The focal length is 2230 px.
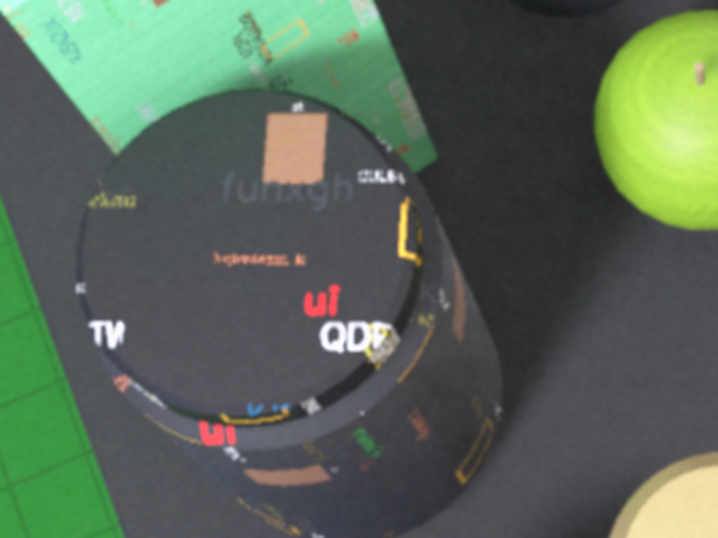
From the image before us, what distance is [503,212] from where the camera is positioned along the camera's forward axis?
65.2 centimetres

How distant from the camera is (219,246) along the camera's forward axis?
0.512 metres

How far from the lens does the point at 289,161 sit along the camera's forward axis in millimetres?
516

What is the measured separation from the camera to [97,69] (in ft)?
1.678

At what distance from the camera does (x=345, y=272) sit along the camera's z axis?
505 mm
